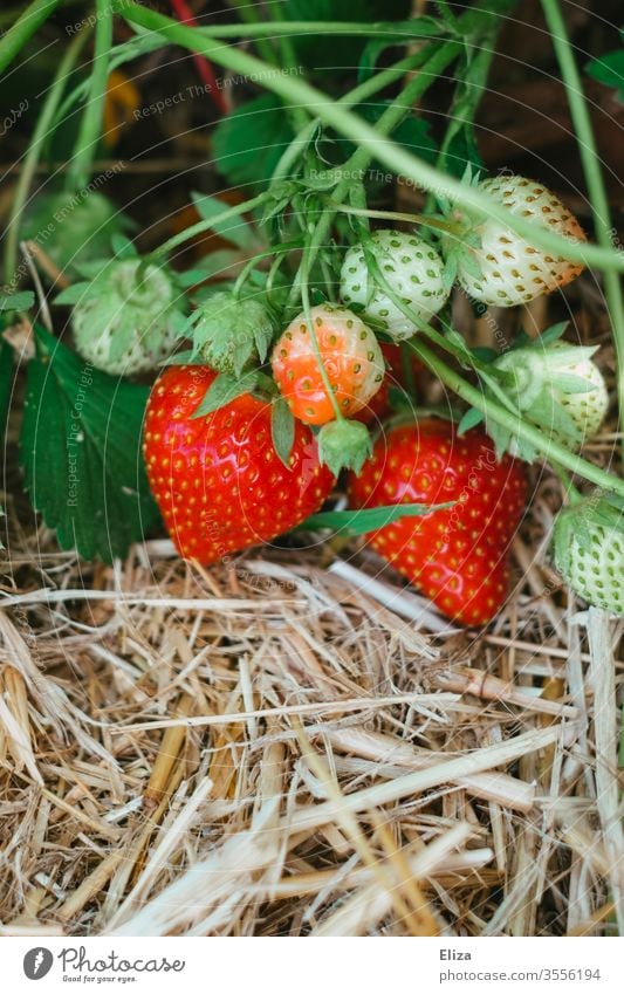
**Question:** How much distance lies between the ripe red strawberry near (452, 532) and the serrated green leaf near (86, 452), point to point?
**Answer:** 3.0 in

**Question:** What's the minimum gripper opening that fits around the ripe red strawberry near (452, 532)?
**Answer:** 1.3 in

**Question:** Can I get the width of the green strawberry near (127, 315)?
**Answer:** 0.9 in

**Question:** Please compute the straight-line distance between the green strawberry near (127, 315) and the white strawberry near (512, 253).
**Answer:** 2.9 in

